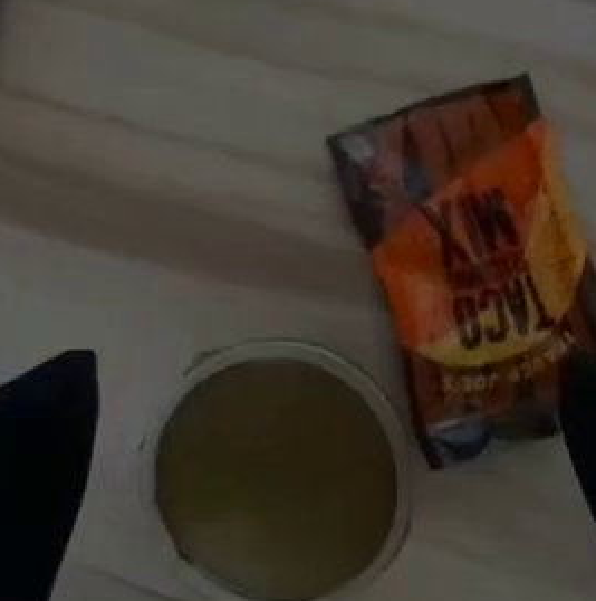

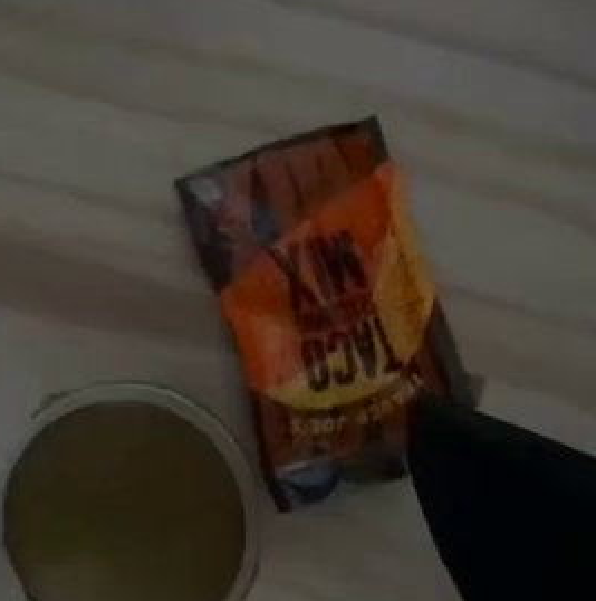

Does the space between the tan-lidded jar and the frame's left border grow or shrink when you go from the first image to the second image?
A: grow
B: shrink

B

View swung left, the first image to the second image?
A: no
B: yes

A

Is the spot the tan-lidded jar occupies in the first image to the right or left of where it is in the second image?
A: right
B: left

A

